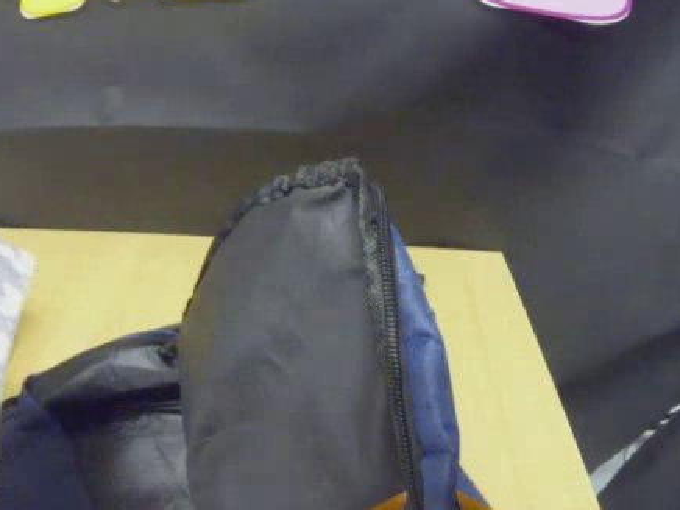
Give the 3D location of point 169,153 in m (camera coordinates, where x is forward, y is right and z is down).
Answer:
(0.624, -0.220, -0.151)

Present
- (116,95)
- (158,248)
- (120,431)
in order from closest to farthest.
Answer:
(120,431), (116,95), (158,248)

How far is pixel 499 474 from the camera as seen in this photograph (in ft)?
1.281

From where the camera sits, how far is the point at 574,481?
381mm

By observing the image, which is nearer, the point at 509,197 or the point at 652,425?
the point at 509,197

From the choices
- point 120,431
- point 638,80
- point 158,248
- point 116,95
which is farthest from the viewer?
point 158,248

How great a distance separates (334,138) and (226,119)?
0.132 metres

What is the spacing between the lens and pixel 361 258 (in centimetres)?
15.6

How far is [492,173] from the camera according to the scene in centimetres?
61.0

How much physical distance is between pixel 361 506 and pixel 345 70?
20.27 inches

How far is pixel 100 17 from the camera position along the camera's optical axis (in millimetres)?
526

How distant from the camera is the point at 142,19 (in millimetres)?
526

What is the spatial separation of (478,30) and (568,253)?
1.181ft

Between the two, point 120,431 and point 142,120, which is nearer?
point 120,431

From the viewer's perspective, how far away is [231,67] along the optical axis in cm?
55.0

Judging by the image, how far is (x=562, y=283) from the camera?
68.4 centimetres

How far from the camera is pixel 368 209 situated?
0.522 feet

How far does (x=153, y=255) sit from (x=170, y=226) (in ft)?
0.176

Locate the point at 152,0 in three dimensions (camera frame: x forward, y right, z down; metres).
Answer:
(0.512, -0.233, -0.344)

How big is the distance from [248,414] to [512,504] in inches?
12.09

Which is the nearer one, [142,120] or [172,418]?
[172,418]

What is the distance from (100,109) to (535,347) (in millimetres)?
634

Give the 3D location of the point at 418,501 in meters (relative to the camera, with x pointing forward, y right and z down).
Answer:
(0.116, 0.018, 0.071)
